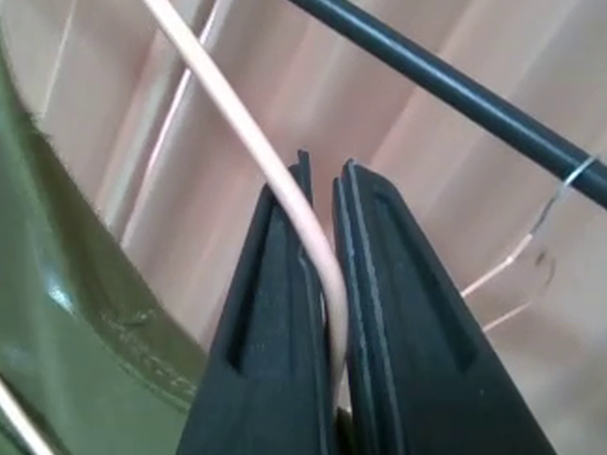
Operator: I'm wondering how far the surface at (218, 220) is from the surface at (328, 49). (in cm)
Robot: ~28.7 cm
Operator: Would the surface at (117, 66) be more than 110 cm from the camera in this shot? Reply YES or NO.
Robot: NO
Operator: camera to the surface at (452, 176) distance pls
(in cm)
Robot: ~68.3 cm
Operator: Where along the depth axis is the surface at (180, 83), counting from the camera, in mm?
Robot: ~756 mm
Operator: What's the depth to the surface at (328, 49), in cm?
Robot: ~66.6 cm
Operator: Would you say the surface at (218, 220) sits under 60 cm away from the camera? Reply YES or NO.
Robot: NO
